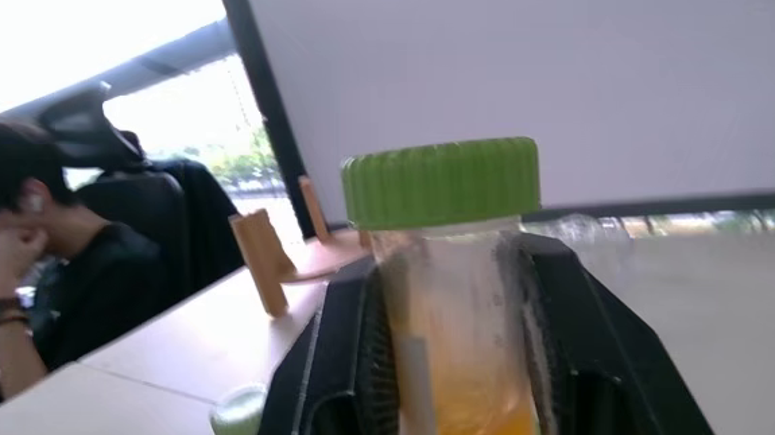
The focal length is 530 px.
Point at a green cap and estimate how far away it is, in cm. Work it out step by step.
Position in the image: (471, 181)
Edge pixels: (345, 197), (538, 172)
Span in the image = √((538 - 345)² + (197 - 172)²) = 195 px
Actual span ≈ 3.1 cm
Depth = focal length · actual span / span in the image = 530 · 3.1 / 195 = 8.4 cm
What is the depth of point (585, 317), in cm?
7.3
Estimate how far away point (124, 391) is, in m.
0.573
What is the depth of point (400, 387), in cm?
9.3
